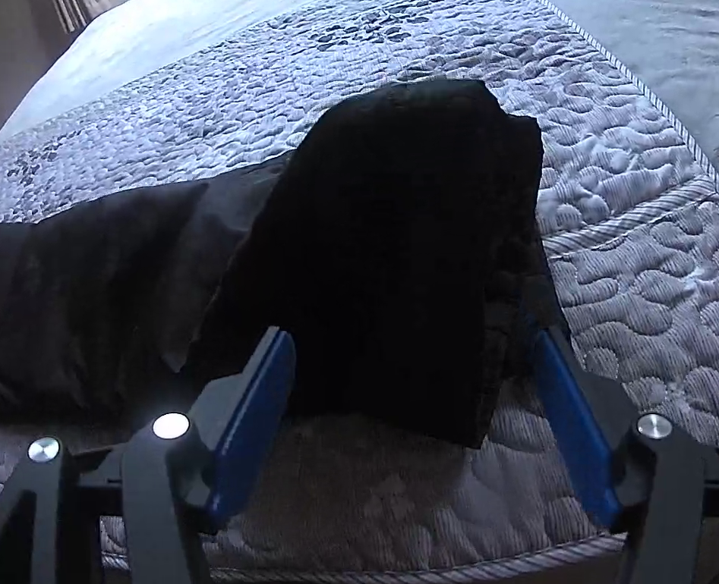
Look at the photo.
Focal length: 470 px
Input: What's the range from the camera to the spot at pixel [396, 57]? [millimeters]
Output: 445 millimetres.
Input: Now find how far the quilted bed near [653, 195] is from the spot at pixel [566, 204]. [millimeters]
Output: 58 millimetres.
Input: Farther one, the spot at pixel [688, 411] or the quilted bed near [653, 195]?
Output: The quilted bed near [653, 195].
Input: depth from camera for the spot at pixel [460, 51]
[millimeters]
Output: 405 millimetres.
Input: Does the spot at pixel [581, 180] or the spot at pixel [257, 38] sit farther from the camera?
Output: The spot at pixel [257, 38].
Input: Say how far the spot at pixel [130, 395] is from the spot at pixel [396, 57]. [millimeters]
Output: 404 millimetres.
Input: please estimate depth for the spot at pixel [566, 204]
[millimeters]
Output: 264 millimetres.
